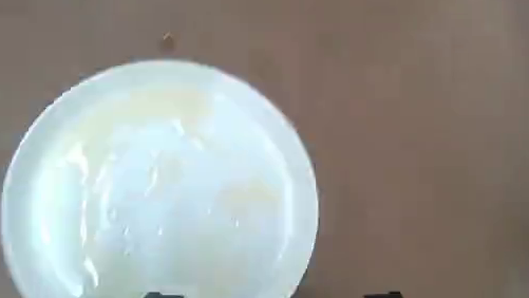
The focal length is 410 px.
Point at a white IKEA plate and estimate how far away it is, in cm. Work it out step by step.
Position in the image: (162, 178)
Edge pixels: (3, 187), (316, 231)
Size in the image = √((316 − 3)² + (231 − 187)²) = 316 px
Real size ≈ 18.2 cm
Distance from the camera = focal length × real size / size in the image = 410 × 18.2 / 316 = 23.6 cm
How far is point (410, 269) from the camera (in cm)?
33.1
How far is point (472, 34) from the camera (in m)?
0.412
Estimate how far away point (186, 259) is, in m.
0.258
